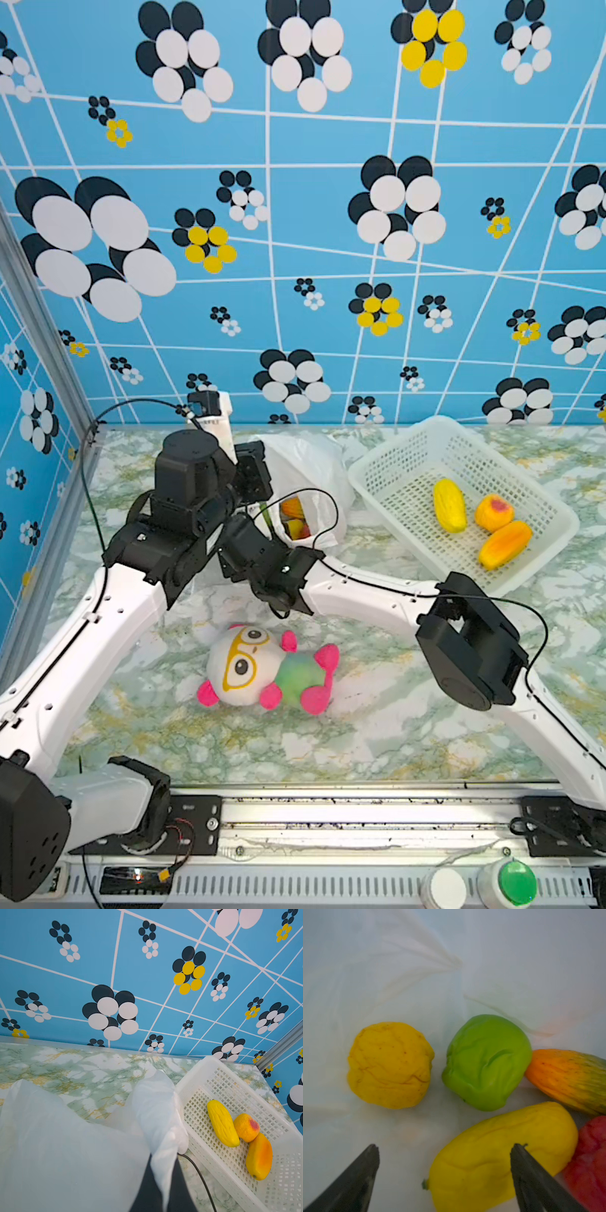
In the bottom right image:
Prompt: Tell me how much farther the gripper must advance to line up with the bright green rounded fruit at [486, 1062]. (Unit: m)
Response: About 0.05 meters, forward only.

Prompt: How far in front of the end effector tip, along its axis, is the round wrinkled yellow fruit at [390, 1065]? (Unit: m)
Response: 0.05 meters.

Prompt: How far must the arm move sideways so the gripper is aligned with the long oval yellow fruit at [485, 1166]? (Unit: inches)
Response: For the long oval yellow fruit at [485, 1166]: 1 inch to the right.

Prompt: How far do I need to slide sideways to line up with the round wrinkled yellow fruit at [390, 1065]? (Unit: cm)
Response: For the round wrinkled yellow fruit at [390, 1065]: 4 centimeters to the left.

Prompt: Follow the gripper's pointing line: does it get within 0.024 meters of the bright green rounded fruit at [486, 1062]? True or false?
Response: false

